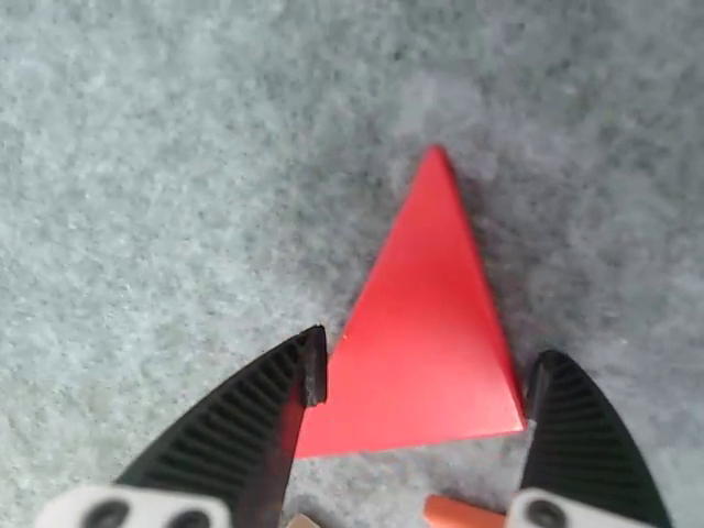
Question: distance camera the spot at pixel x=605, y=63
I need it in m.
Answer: 0.098m.

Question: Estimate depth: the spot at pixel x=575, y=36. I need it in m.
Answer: 0.099m.

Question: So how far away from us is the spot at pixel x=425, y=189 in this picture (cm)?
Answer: 11.4cm.

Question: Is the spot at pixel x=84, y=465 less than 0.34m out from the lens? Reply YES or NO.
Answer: YES.

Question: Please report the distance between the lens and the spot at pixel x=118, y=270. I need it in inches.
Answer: 6.1in.

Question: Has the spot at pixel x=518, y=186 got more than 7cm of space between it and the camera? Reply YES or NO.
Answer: YES.

